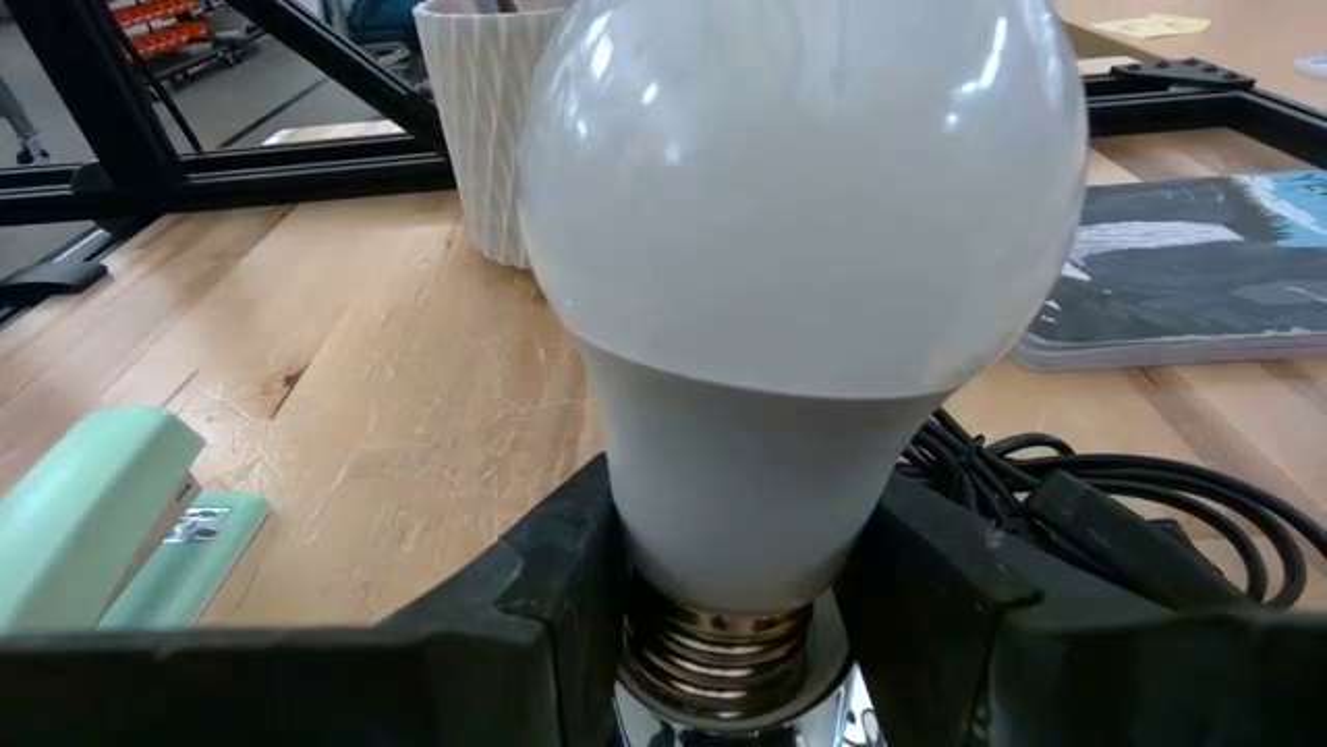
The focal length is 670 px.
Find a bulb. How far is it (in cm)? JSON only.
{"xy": [803, 158], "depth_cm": 4.9}
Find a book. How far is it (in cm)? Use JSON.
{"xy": [1191, 287], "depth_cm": 27.1}
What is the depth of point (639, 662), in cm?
9.2
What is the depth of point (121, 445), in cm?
17.9
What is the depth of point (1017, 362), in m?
0.254
